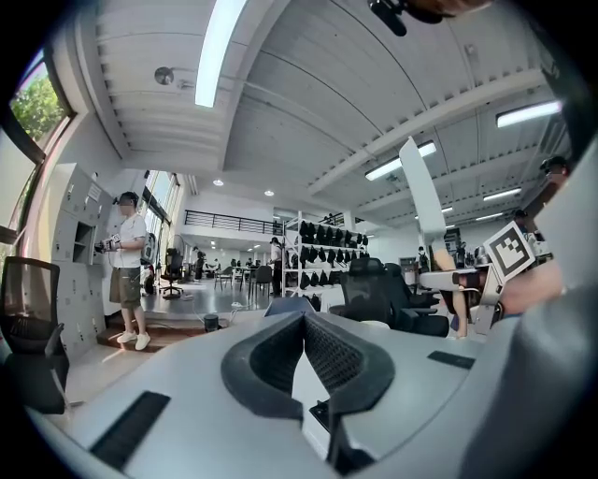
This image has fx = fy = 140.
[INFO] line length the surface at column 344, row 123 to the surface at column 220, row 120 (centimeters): 164
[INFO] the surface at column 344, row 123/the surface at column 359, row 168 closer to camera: surface at column 344, row 123
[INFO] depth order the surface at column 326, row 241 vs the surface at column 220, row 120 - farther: surface at column 326, row 241
